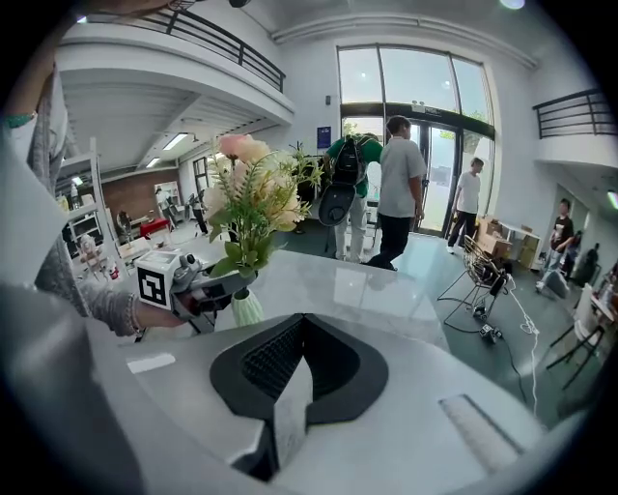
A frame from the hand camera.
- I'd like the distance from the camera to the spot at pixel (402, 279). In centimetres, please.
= 43.4
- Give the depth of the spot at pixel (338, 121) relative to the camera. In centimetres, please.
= 237.1
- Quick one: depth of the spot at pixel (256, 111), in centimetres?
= 197.8
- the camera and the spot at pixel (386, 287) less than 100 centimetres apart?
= yes
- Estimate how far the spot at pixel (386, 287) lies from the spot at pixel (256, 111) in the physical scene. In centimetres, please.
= 310.8
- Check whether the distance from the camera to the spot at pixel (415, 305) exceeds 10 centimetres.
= yes
